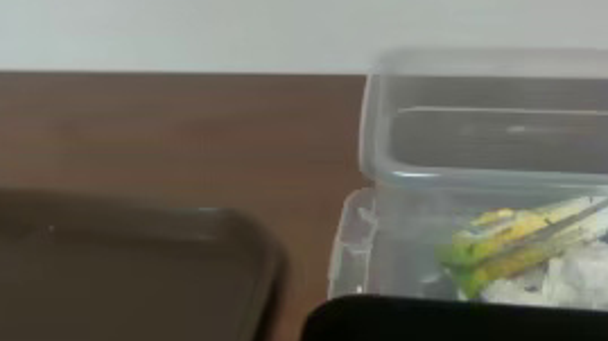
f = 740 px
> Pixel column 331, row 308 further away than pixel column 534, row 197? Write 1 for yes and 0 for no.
0
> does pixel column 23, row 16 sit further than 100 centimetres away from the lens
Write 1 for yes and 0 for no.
0
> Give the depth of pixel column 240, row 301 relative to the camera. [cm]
roughly 36.9 centimetres
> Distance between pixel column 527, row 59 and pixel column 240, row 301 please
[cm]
roughly 34.4 centimetres
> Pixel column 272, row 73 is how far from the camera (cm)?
roughly 62.4 centimetres
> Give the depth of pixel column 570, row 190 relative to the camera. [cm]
roughly 36.1 centimetres
